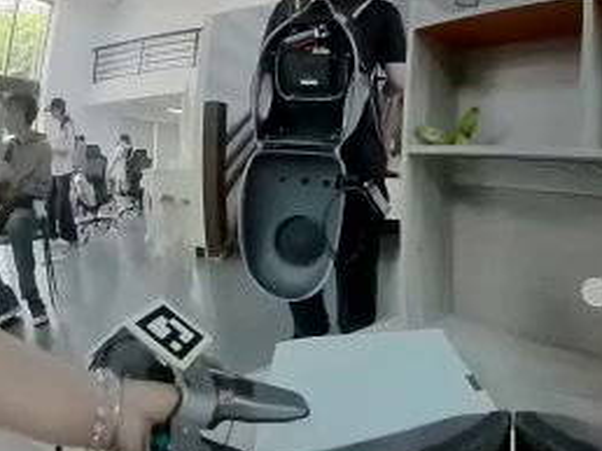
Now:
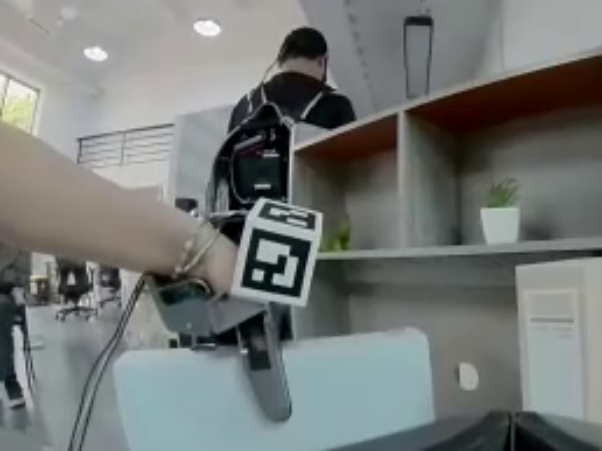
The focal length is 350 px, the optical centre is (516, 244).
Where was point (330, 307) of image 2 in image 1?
[436, 209]
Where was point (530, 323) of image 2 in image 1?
out of view
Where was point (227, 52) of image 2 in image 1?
out of view
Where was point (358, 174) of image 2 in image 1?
[477, 64]
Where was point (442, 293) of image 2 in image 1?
[581, 202]
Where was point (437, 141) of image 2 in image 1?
out of view
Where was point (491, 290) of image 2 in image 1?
out of view
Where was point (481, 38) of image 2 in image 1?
out of view
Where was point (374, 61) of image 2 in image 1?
out of view
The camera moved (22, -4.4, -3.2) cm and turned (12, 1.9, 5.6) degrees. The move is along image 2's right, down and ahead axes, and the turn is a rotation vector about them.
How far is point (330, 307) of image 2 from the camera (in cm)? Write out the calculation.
Match in image 1: (436, 209)
Lens distortion: too large to triangulate
Depth ≈ 68.5 cm
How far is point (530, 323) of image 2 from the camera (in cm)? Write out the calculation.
Match in image 1: out of view, so can't triangulate
Depth ≈ 26.2 cm
